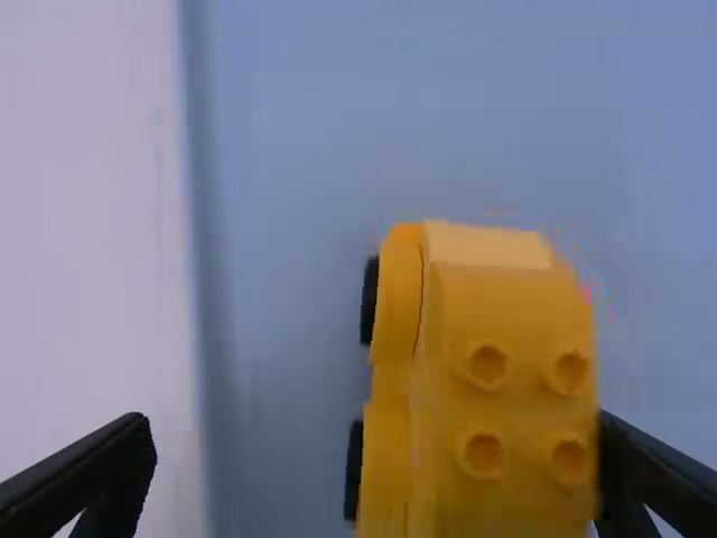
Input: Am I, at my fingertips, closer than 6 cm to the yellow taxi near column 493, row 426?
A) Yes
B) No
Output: A
